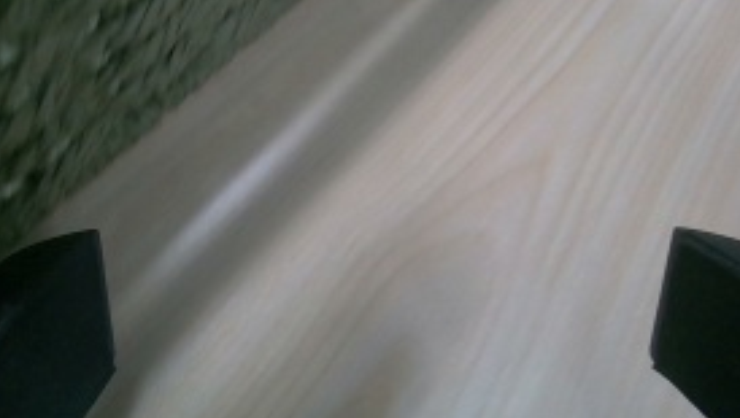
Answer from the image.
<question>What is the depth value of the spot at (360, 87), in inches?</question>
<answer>5.7 inches or so.</answer>
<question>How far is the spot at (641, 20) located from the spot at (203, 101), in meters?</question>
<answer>It comes to 0.140 meters.</answer>
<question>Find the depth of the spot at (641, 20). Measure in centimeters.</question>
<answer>I'd say 19.0 centimeters.</answer>
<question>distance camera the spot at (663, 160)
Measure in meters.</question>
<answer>Looks like 0.171 meters.</answer>
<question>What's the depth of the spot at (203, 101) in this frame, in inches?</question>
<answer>The depth is 5.1 inches.</answer>
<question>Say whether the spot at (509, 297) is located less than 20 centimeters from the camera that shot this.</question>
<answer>yep</answer>
